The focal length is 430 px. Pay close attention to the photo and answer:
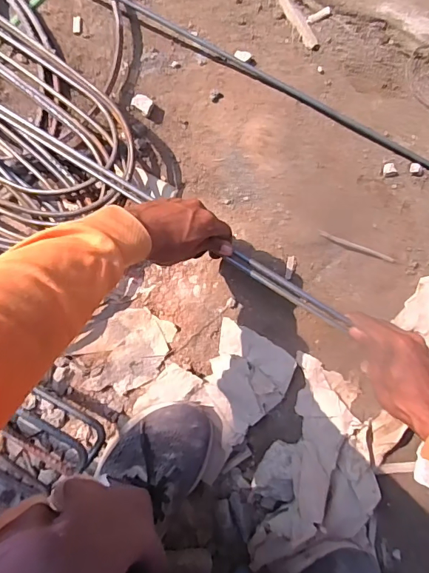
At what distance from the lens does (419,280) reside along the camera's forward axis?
58.3cm

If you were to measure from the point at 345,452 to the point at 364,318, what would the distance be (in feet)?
0.658

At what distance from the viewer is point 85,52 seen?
627 mm

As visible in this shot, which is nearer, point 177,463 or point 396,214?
point 177,463

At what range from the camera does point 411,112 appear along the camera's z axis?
0.610 meters

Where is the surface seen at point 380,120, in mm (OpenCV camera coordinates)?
(247, -245, 606)

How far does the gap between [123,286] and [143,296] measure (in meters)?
0.030

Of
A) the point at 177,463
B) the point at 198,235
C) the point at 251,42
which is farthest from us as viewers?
the point at 251,42

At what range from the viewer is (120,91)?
2.013 ft

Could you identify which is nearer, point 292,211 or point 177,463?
point 177,463

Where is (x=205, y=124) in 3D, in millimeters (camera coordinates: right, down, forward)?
(-10, -231, 605)

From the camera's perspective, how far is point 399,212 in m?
0.595

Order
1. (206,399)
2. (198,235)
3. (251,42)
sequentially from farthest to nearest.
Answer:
(251,42) > (206,399) > (198,235)

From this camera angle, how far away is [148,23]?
631mm

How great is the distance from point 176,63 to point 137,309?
36.1 cm

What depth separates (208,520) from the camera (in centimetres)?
56.7

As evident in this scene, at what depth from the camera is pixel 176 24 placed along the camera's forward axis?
0.634 metres

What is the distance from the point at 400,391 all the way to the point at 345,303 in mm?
182

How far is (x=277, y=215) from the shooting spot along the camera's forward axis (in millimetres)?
585

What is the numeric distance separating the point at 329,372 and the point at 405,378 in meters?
0.154

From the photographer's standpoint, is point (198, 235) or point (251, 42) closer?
point (198, 235)

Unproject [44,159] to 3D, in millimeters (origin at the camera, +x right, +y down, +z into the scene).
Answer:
(-216, -165, 573)

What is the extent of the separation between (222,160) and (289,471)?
1.386 feet
